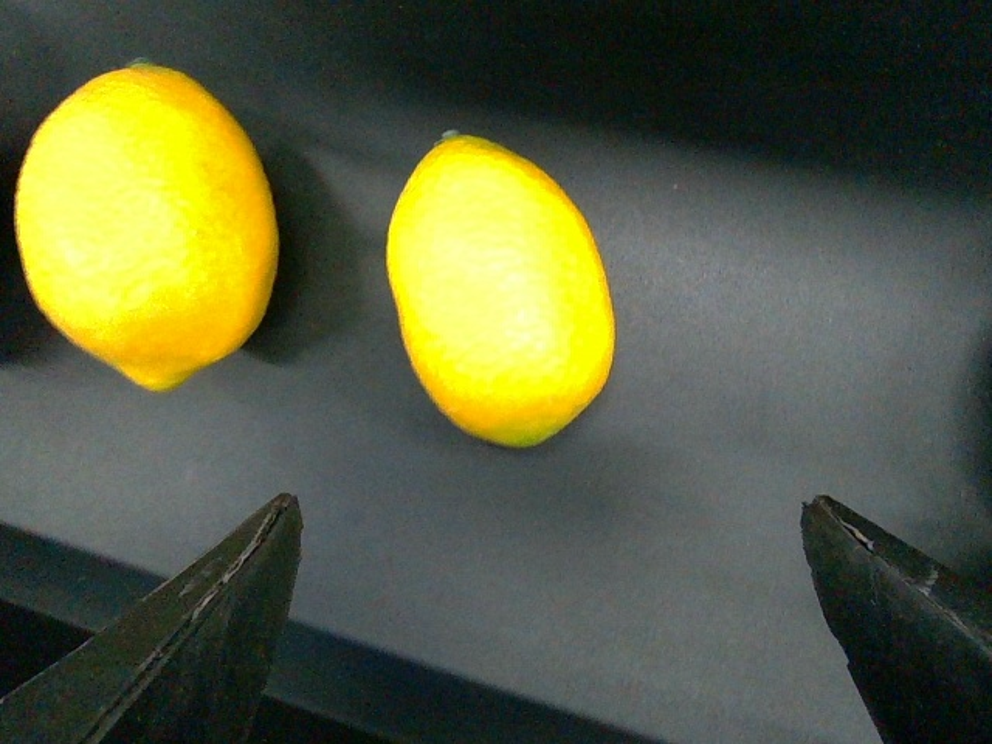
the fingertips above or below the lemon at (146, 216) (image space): below
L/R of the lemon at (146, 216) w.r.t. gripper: left
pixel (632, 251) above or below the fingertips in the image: above
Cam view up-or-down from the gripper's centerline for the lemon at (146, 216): up
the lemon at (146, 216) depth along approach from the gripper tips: 3.1 inches
